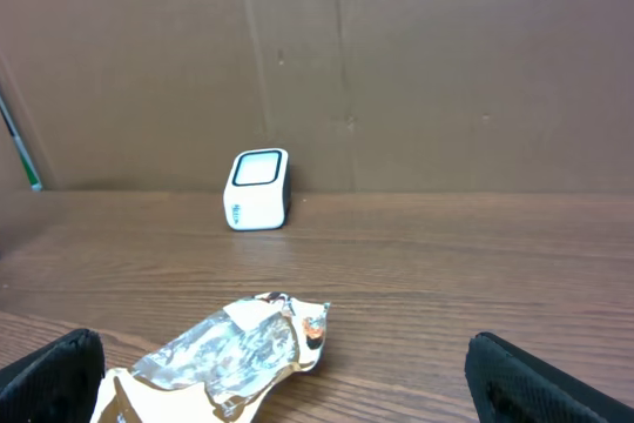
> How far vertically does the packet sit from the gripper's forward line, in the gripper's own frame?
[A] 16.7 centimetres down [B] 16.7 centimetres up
[A] 16.7 centimetres down
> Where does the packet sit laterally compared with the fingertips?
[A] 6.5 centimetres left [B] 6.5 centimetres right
[A] 6.5 centimetres left
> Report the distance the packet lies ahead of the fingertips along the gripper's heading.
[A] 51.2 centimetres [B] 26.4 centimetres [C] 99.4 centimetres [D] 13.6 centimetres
[D] 13.6 centimetres
